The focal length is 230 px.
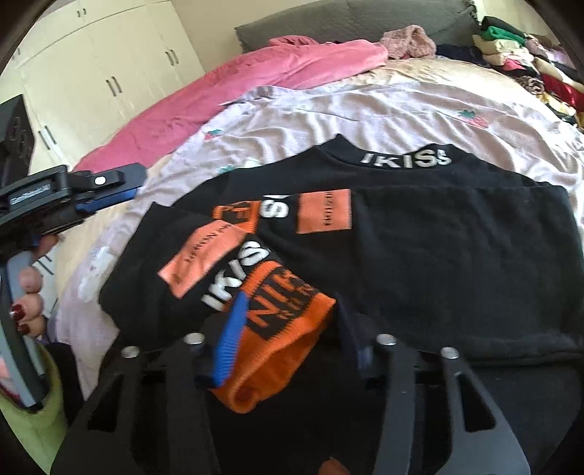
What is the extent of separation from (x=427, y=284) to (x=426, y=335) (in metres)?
0.032

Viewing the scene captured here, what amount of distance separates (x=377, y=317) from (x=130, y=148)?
920 mm

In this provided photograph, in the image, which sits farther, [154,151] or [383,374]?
[154,151]

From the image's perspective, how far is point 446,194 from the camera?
0.144m

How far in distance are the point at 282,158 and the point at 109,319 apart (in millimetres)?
282

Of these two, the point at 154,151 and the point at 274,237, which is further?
the point at 154,151

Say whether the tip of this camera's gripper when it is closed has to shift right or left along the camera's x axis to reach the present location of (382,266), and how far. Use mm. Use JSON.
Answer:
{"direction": "right", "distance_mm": 56}

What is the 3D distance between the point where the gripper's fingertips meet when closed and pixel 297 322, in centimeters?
2.4

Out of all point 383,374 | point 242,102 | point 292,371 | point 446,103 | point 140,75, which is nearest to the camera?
point 383,374

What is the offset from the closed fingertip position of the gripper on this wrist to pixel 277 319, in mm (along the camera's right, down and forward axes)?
(-7, 3, -21)

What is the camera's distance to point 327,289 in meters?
0.130

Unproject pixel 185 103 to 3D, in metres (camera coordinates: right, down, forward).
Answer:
(-0.469, -0.610, 0.783)

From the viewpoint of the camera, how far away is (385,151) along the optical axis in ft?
0.732

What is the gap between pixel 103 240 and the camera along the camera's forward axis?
0.331 metres

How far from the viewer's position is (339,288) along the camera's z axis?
5.05 inches

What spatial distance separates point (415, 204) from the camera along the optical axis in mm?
150

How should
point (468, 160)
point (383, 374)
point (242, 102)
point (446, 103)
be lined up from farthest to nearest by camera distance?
point (242, 102) > point (446, 103) > point (468, 160) > point (383, 374)

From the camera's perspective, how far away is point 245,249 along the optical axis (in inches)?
5.93

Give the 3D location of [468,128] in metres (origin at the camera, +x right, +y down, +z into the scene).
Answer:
(0.248, -0.156, 0.209)

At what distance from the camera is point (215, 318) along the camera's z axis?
9.1 cm

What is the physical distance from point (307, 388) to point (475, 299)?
0.108 meters

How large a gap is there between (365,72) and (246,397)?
99.1cm

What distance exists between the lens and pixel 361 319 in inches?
3.59

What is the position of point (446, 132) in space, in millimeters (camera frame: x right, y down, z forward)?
(207, -143, 218)

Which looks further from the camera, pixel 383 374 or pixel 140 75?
pixel 140 75

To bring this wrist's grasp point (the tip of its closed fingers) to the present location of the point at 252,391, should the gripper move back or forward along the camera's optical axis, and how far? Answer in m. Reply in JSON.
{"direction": "back", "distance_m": 0.035}

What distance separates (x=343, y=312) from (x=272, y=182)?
0.154 meters
